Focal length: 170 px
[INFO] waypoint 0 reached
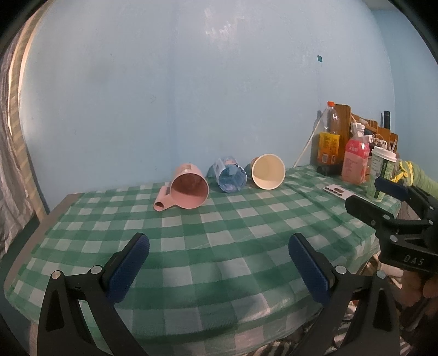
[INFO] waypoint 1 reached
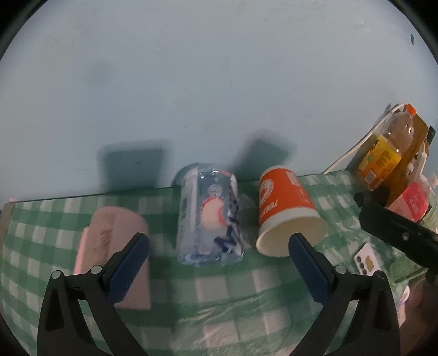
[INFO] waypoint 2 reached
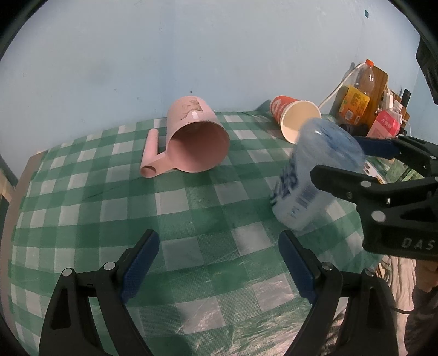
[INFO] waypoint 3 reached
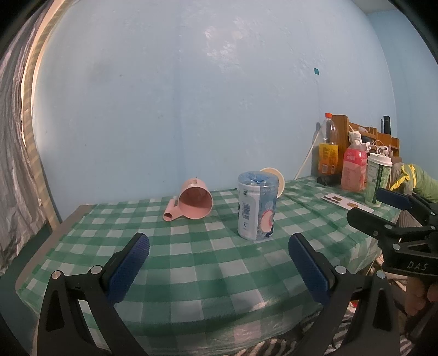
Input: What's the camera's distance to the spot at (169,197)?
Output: 0.486 m
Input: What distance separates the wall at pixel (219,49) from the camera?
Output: 0.407 m
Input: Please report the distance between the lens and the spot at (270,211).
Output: 0.257 m
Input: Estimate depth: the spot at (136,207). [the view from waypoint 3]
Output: 0.415 m
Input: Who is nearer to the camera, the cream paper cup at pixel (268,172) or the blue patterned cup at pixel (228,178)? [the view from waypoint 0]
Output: The blue patterned cup
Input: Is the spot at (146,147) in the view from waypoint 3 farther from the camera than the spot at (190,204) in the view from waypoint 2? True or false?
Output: True
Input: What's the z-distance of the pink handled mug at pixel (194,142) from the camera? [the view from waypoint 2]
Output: 0.239 m
